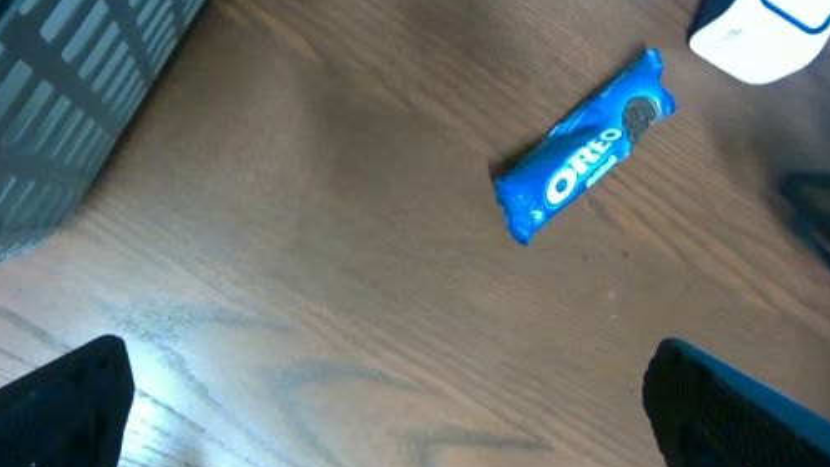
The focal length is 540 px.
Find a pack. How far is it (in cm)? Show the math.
Location: (587, 147)
Edges: (563, 119), (609, 170)
Size in the image = sqrt((609 - 563)^2 + (170 - 119)^2) = 69 px
Physical size: about 5.5 cm
Distance = focal length * physical size / size in the image = 540 * 5.5 / 69 = 43.0 cm
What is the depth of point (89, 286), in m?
0.36
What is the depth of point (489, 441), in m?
0.41
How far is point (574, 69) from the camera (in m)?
0.46
